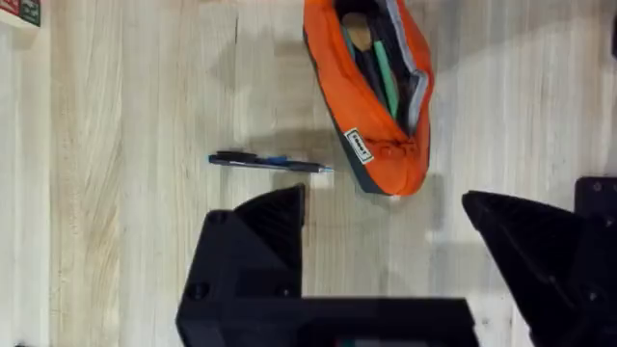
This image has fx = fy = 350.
lens-to-surface at (303, 135) distance (cm) = 40
est. distance the surface at (93, 101) to the surface at (69, 67) (cm) = 5
straight-line distance the surface at (82, 191) to the surface at (59, 32) (cm) = 19
the surface at (82, 191) behind the surface at (612, 212) (depth) (cm) = 6
